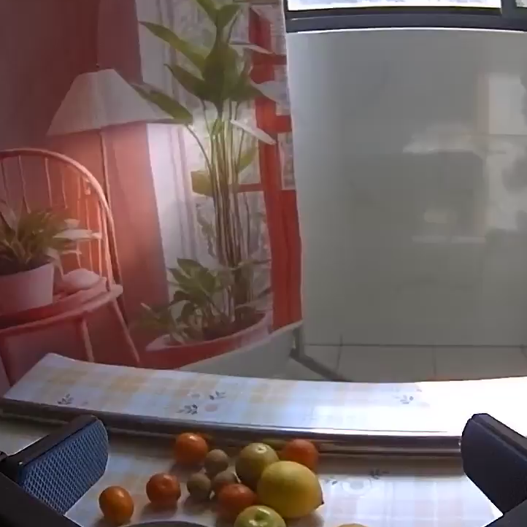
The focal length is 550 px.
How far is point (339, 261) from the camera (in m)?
1.64
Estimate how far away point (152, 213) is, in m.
1.19
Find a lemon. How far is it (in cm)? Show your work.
Pixel: (291, 490)
Edges: (263, 471), (317, 507)
Apparent size = sqrt((317 - 263)**2 + (507 - 471)**2) = 65 px
Actual size ~ 6.1 cm
Depth = focal length * actual size / apparent size = 550 * 6.1 / 65 = 51.6 cm
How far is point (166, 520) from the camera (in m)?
0.46
